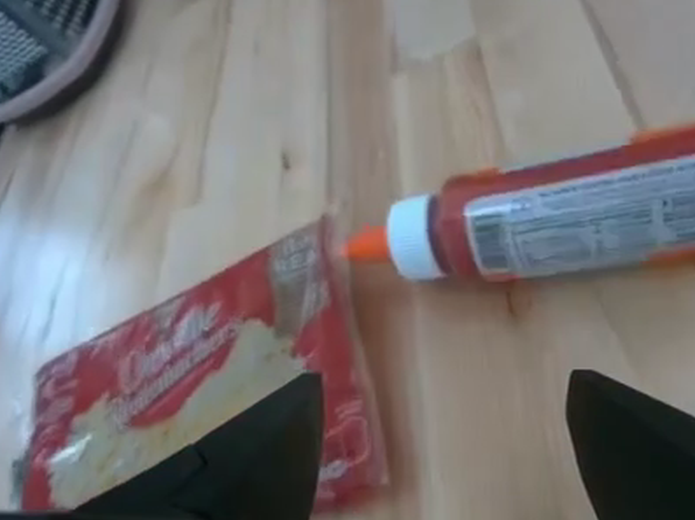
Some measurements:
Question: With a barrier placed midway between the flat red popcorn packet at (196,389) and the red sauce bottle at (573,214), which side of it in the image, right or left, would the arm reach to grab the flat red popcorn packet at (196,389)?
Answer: left

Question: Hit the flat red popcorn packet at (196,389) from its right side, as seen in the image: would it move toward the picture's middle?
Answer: no

